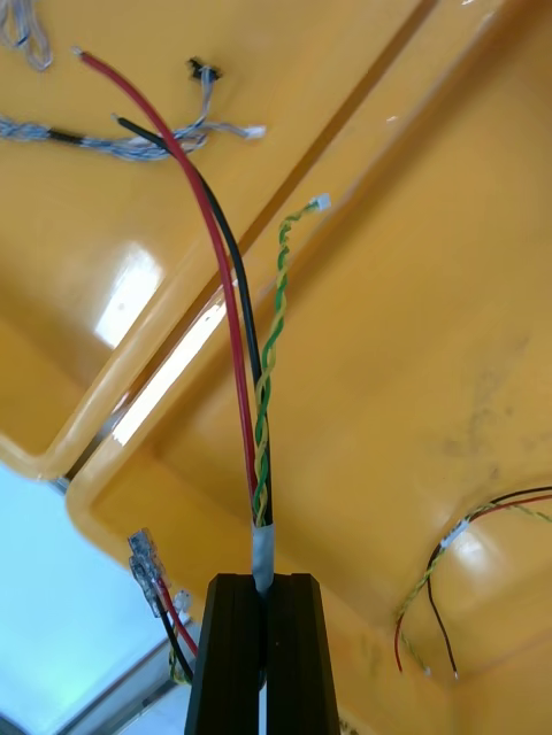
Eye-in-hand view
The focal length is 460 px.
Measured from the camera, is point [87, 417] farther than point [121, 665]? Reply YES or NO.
NO
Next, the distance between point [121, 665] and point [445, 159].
approx. 43.5 centimeters
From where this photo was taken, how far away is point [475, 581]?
approx. 28.0 centimeters
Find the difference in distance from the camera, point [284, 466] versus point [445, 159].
approx. 7.2 centimeters
